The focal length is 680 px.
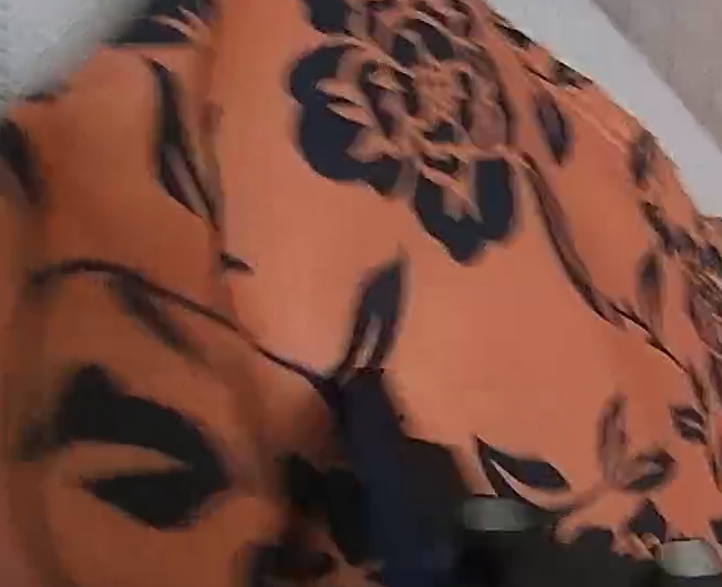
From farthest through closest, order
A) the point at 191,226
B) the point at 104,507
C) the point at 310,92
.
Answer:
1. the point at 310,92
2. the point at 191,226
3. the point at 104,507

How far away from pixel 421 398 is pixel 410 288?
0.021m

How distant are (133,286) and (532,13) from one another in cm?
28.2

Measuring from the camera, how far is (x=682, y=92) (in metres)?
0.432

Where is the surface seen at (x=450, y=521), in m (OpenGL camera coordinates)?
(0.012, -0.029, -0.083)

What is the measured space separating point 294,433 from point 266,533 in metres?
0.017

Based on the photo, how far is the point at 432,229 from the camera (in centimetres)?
13.7

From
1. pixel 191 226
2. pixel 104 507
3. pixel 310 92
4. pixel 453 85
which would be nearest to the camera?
pixel 104 507

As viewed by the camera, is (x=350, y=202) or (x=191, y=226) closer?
(x=191, y=226)

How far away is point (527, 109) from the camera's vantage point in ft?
0.623

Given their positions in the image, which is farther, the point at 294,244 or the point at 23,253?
the point at 294,244

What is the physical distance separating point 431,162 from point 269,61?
4.1 cm

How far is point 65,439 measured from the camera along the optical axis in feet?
0.253

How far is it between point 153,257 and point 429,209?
0.063 meters

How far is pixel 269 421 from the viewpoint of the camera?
9.9 cm

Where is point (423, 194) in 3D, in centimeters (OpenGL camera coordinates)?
(1.3, 2.0, -13.8)

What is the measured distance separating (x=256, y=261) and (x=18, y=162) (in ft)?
0.135

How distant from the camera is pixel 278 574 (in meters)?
0.090

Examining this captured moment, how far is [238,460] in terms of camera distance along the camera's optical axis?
0.091 m

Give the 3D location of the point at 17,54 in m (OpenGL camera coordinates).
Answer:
(-0.078, 0.055, -0.136)

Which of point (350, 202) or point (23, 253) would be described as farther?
point (350, 202)

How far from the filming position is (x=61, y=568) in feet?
0.233

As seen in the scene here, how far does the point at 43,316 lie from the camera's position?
81 millimetres
